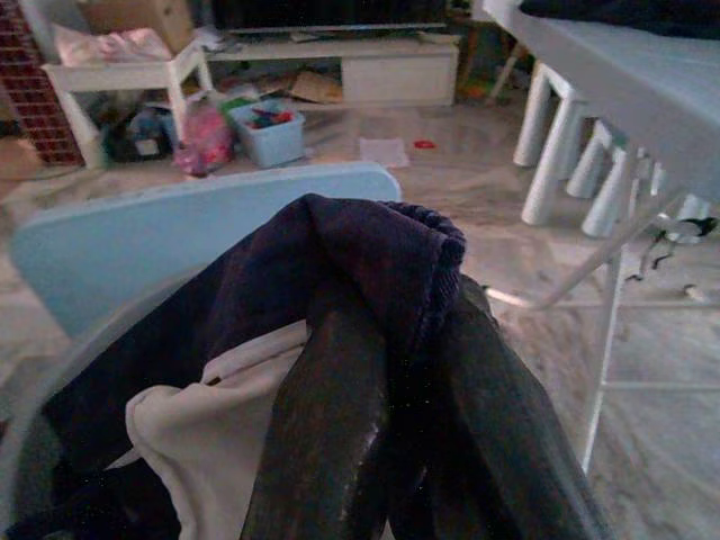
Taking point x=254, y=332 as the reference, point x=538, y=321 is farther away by 1018 millimetres.
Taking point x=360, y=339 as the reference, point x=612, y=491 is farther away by 763 millimetres.
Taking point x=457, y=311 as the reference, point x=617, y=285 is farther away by 714 millimetres.
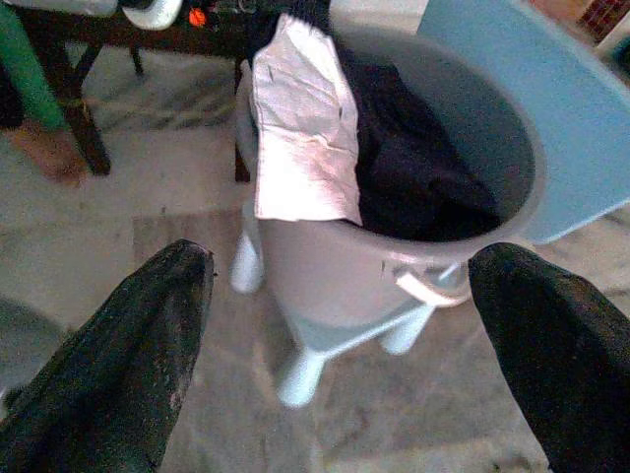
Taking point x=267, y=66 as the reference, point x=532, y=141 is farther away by 106 millimetres.
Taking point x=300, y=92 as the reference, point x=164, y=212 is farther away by 593 millimetres.
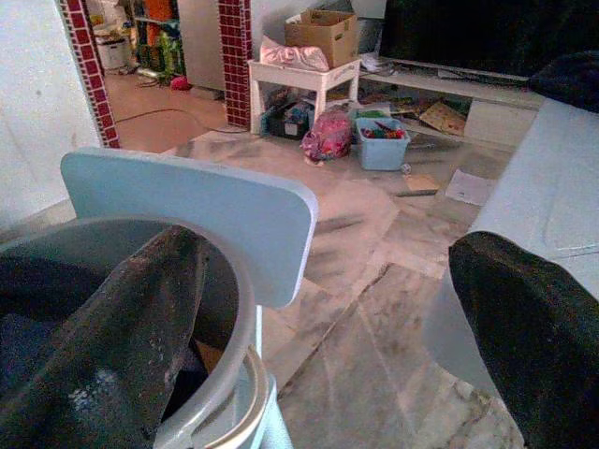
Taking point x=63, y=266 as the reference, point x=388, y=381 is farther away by 477 millimetres.
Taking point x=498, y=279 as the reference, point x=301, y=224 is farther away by 382 millimetres.
